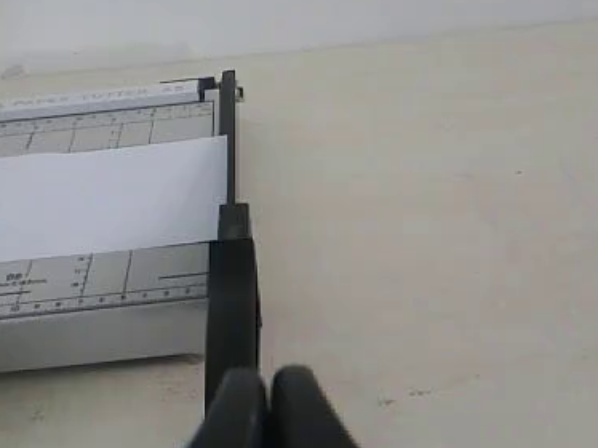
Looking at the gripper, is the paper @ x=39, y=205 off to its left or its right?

Left.

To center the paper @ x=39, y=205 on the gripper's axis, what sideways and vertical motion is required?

Left: 126 mm, then down: 78 mm.

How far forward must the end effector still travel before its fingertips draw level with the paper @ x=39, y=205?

314 mm.

